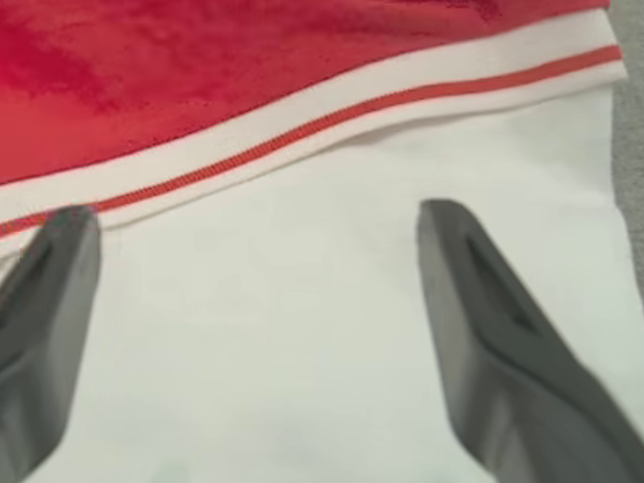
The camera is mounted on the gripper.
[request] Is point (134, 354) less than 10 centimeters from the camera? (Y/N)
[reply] N
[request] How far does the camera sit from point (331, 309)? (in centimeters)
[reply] About 16.7 centimeters from the camera.
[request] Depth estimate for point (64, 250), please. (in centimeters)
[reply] I'd estimate 9.4 centimeters.
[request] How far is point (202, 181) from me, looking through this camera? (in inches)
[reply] Approximately 7.2 inches.
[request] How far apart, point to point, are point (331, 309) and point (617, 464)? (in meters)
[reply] Close to 0.096 meters.
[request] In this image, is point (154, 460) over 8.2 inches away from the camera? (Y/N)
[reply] N
